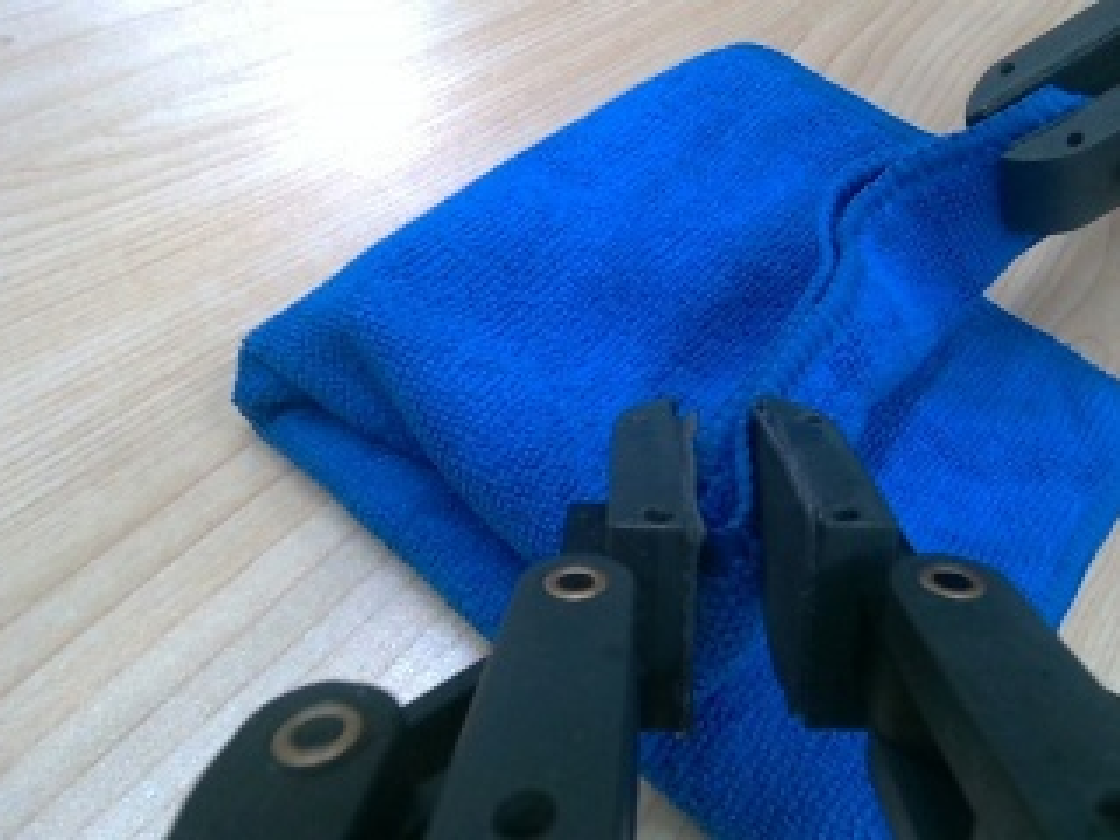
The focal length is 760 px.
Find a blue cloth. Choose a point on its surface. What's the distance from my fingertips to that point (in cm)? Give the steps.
Where the fingertips would meet: pixel (703, 470), depth: about 11.4 cm
Blue cloth: pixel (743, 243), depth: about 16.9 cm
Forward = object depth - fingertip depth = 16.9 - 11.4 = 5.5 cm
Right of the fingertips: about 1.4 cm
Down from the fingertips: about -4.7 cm
Straight-line distance = sqrt(forward^2 + right^2 + down^2) = sqrt(5.5^2 + 1.4^2 + (-4.7)^2) = 7.4 cm
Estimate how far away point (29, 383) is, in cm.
15.5
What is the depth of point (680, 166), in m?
0.181
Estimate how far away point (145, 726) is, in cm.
12.6
